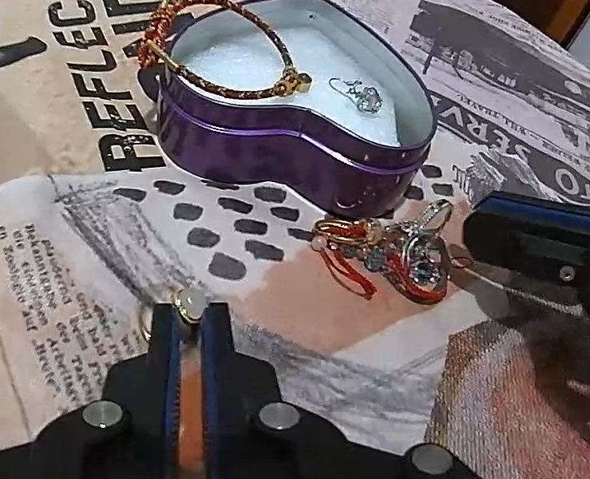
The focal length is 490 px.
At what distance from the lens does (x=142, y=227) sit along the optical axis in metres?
0.145

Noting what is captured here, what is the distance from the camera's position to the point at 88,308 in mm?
123

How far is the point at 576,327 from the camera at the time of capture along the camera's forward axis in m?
0.152

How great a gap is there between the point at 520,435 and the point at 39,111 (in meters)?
0.189

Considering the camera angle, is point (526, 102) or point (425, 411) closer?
point (425, 411)

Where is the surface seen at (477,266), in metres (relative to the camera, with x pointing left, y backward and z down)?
(-0.070, -0.178, 0.011)

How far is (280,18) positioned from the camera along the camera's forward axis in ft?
0.650

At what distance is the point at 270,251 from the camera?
154 millimetres

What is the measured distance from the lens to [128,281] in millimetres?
132

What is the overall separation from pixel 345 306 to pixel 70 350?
8.0 centimetres

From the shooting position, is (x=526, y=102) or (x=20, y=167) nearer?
(x=20, y=167)

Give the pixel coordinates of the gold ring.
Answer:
[190,298]

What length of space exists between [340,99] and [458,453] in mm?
130

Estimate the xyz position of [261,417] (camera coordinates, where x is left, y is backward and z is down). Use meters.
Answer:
(0.005, -0.084, 0.032)

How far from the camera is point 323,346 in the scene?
0.137 m

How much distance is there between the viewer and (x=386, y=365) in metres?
0.136

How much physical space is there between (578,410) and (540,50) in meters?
0.263

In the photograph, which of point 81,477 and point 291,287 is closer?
point 81,477
